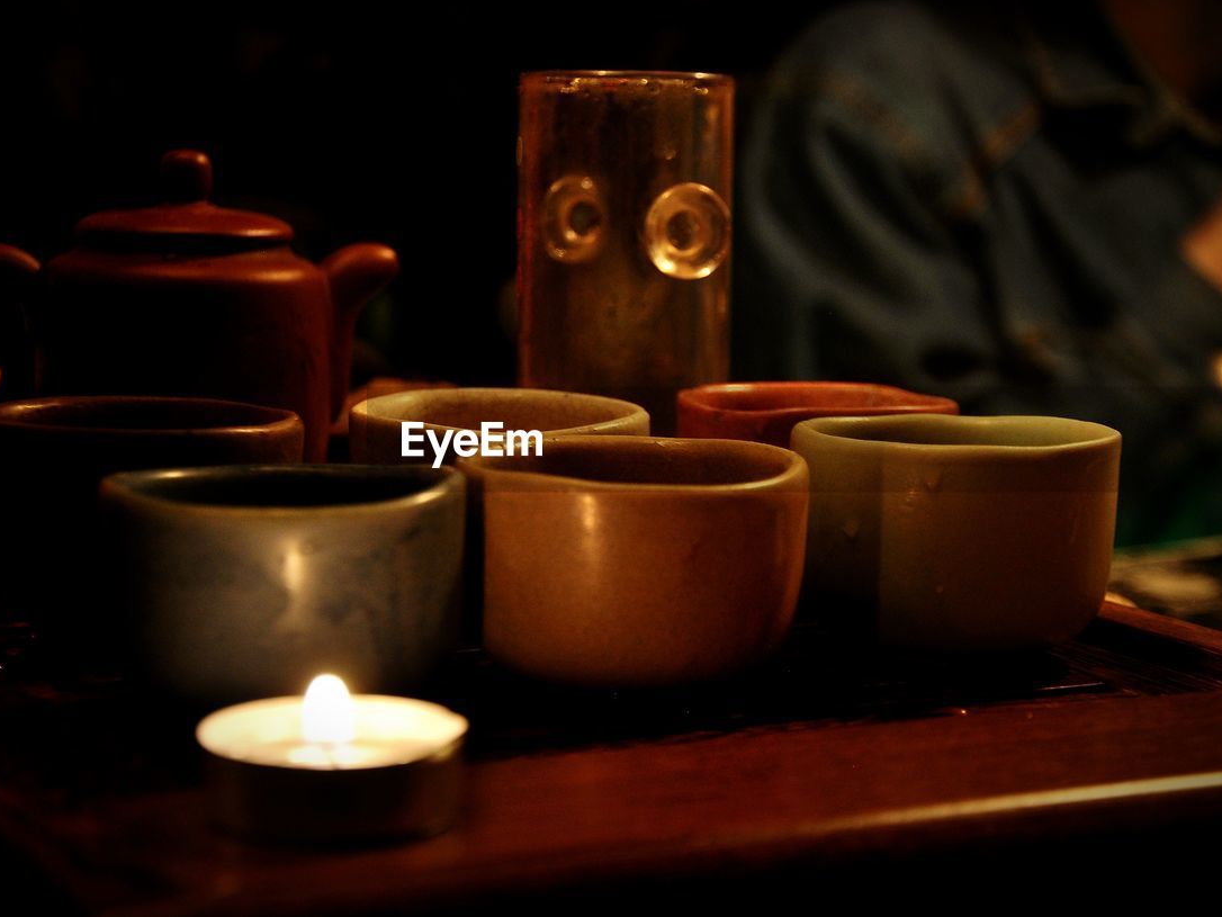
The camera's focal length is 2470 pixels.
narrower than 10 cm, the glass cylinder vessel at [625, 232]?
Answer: Yes.
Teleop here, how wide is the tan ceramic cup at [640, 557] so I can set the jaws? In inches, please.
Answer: 2.3 in.
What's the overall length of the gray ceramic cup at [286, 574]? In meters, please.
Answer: 0.060 m.
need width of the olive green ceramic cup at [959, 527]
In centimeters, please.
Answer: 5.9 cm.
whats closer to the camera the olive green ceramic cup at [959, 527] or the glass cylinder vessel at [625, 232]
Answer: The olive green ceramic cup.
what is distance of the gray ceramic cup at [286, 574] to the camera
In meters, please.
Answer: 0.428 m.
